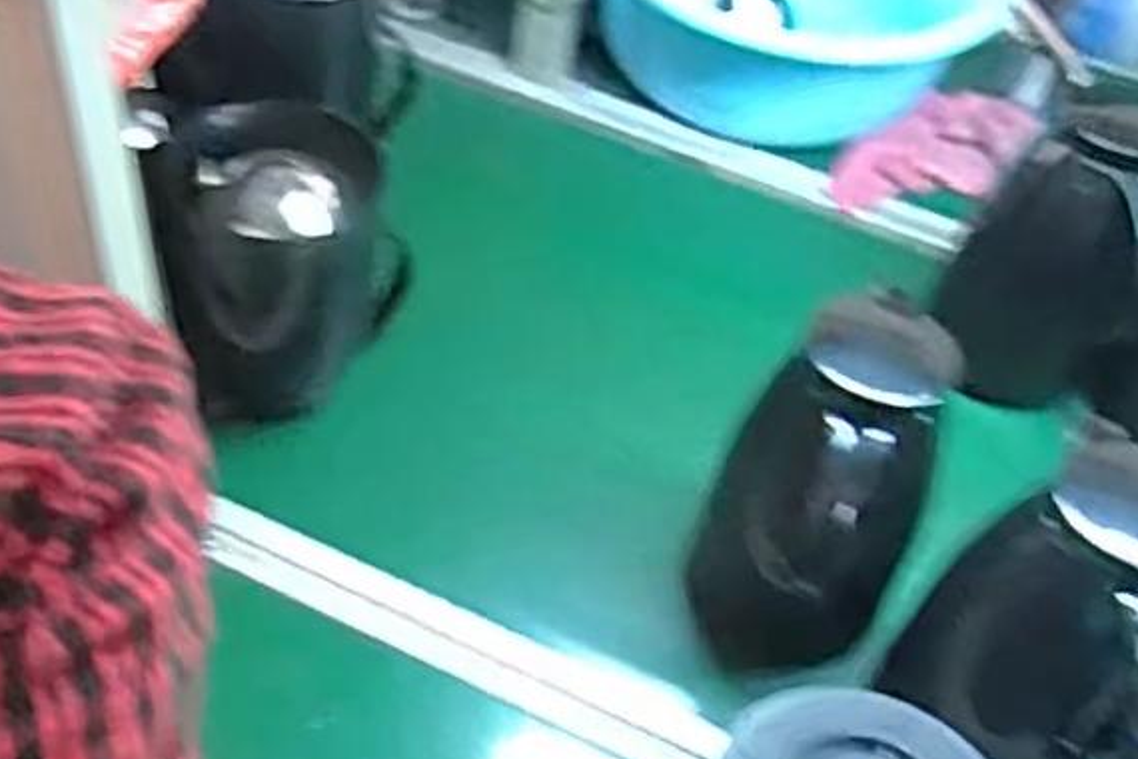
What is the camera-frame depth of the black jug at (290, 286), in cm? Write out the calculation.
Edges: (267, 102), (267, 428)
Actual span across the line of sight: about 21.3 cm
Span in pixels = 428 - 102 = 326 px
Focal length: about 1270 px
Depth = focal length * actual span / span in pixels = 1270 * 21.3 / 326 = 83.0 cm
